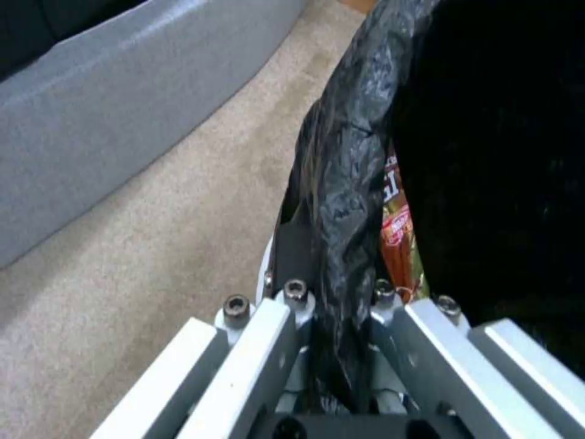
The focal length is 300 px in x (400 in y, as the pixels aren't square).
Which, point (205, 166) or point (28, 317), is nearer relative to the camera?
point (28, 317)

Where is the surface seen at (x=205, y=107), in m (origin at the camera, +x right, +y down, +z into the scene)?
(-0.171, -0.168, 0.586)

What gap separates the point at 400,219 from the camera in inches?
9.09

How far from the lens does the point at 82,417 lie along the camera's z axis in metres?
0.37

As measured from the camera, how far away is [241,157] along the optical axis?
0.58 m

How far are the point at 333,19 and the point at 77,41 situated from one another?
0.64 m

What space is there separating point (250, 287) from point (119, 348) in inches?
7.42

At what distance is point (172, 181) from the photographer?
0.54m

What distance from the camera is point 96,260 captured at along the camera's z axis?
17.95 inches

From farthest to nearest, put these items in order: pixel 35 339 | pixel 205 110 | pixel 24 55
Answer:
pixel 205 110
pixel 35 339
pixel 24 55

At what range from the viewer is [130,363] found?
1.311ft

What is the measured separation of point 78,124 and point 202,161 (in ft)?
0.65

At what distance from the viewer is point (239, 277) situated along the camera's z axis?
46.9 cm

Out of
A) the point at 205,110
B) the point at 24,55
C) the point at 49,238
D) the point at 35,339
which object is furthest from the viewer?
the point at 205,110

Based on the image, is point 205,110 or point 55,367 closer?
point 55,367

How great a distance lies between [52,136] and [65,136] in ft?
0.05

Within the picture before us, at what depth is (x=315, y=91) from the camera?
0.69m

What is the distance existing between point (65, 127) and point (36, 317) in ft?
0.66

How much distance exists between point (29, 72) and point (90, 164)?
4.68 inches

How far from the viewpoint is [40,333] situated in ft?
1.32

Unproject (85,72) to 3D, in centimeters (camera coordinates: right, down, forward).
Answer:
(-27.4, -14.7, 39.1)

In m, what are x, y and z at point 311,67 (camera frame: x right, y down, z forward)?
(0.046, -0.278, 0.720)

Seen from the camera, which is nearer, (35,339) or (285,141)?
(35,339)
